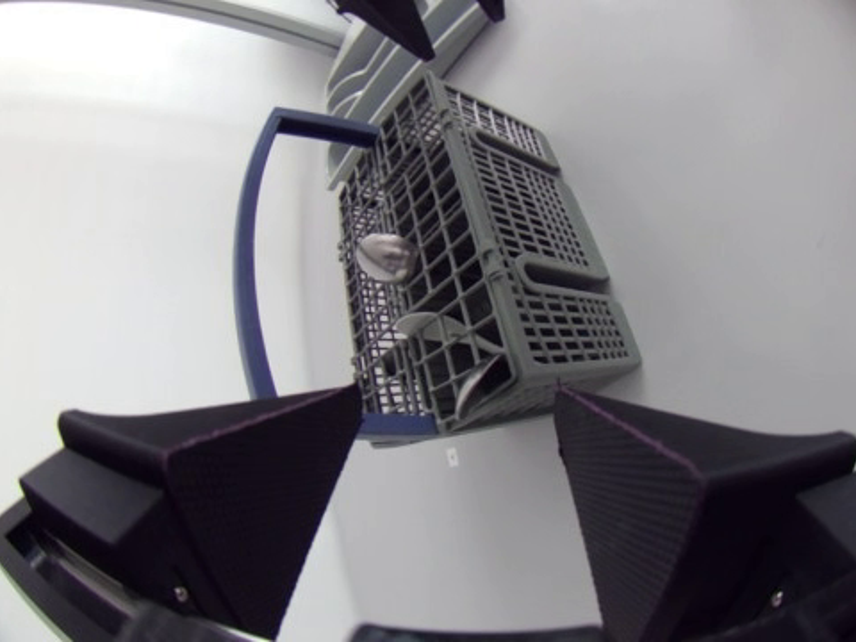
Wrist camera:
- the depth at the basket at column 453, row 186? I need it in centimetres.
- ~21.8 centimetres
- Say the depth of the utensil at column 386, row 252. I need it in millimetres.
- ~215 millimetres
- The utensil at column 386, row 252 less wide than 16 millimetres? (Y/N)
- N
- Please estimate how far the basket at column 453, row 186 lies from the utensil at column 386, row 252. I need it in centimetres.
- ~5.2 centimetres
